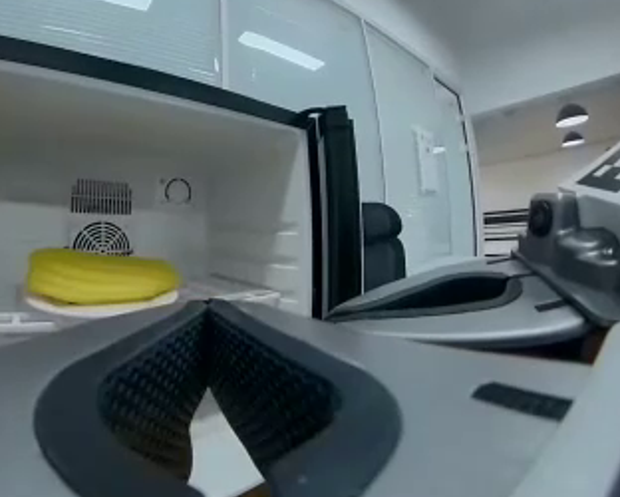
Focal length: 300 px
closer: the corn at <98, 277> or point <446, 187>: the corn at <98, 277>
range to point <430, 193>: 91.3 inches
less depth (point <440, 203> vs point <161, 235>): point <161, 235>
relative depth point <239, 26> wrt point <235, 317>: 34.8 inches
line length the corn at <98, 277> to point <440, 203>: 102.0 inches
